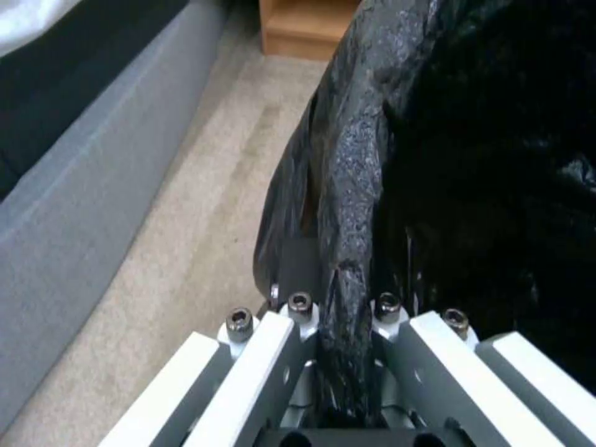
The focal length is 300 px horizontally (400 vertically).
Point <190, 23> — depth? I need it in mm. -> About 736 mm.
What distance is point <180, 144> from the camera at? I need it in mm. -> About 742 mm.
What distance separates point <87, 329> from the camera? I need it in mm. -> About 502 mm.
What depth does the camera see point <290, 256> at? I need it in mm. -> About 116 mm.
